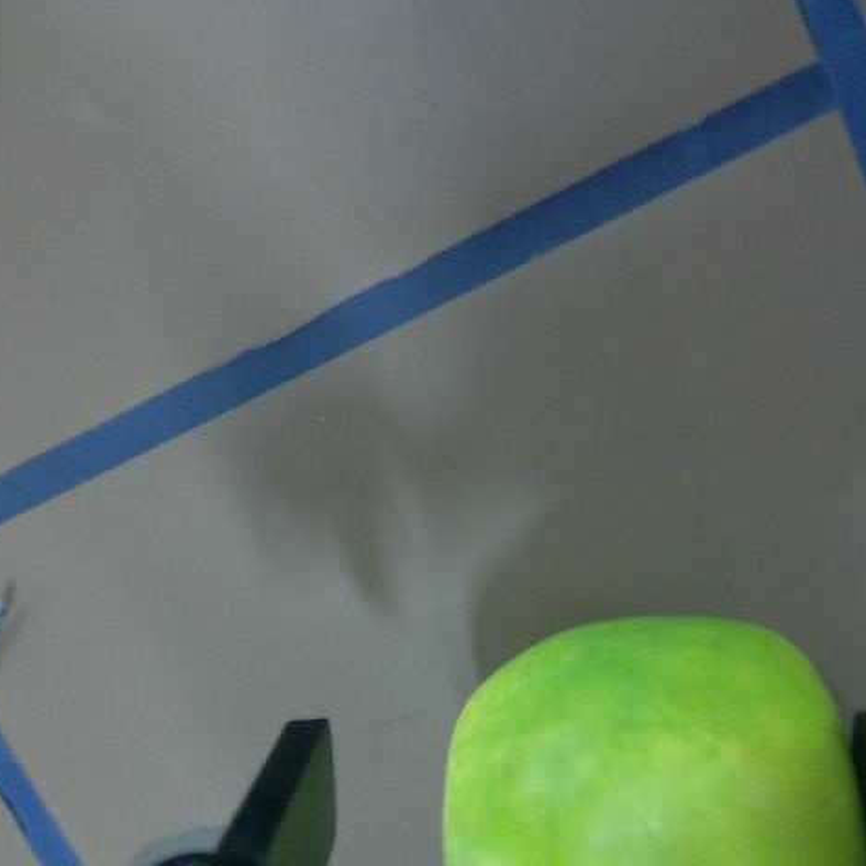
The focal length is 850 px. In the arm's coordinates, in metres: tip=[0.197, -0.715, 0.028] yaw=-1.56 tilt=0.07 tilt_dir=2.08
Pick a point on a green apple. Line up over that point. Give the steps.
Green apple: at (635, 742)
Where the gripper would land: (586, 734)
Error right in the image ~ 0.007 m
Error up in the image ~ 0.012 m
Image right, in the arm's axes = (cos(yaw), sin(yaw)) = (cos(-1.56), sin(-1.56)) = (0.011, -1.000)
Image up, in the arm's axes = (-sin(yaw), cos(yaw)) = (1.000, 0.011)
Move = error right * image right + error up * image up = 0.007 * (0.011, -1.000) + 0.012 * (1.000, 0.011) = (0.012, -0.007) m
Target = tip + move = (0.197, -0.715) + (0.012, -0.007) = (0.209, -0.722) m
Length of the move = sqrt(0.012**2 + (-0.007)**2) = 0.014 m
Lined up already (within 0.02 m)? 0.014 < 0.02, so yes
